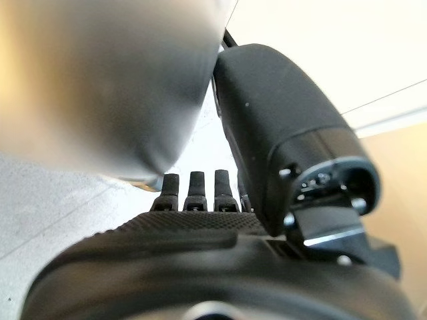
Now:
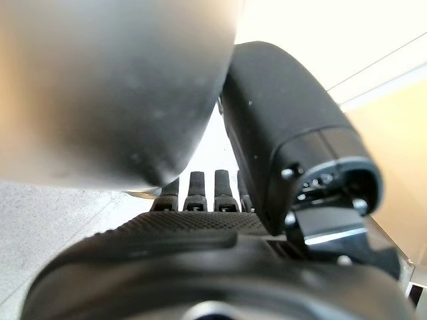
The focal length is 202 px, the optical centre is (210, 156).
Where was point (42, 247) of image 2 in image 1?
[38, 218]
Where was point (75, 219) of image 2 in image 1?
[74, 197]
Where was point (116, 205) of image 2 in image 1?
[115, 191]
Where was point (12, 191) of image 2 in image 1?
[21, 160]
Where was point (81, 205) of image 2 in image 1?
[83, 185]
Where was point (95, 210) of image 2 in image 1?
[94, 192]
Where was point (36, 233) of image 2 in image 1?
[35, 204]
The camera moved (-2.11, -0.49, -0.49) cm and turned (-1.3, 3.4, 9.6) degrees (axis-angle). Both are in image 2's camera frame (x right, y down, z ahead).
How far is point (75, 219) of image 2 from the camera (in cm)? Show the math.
Match in image 1: (74, 197)
Lens distortion: small
Corrected for the turn = (74, 197) rotated by (1.3, -3.4, -9.6) degrees = (66, 218)
Shift in x = 66 - 75 = -9 px, too small to triangulate
Depth ~ 55.3 cm
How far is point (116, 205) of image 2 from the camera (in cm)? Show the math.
Match in image 1: (115, 191)
Lens distortion: small
Corrected for the turn = (115, 191) rotated by (1.3, -3.4, -9.6) degrees = (108, 204)
Shift in x = 108 - 116 = -8 px, too small to triangulate
Depth ~ 59.2 cm
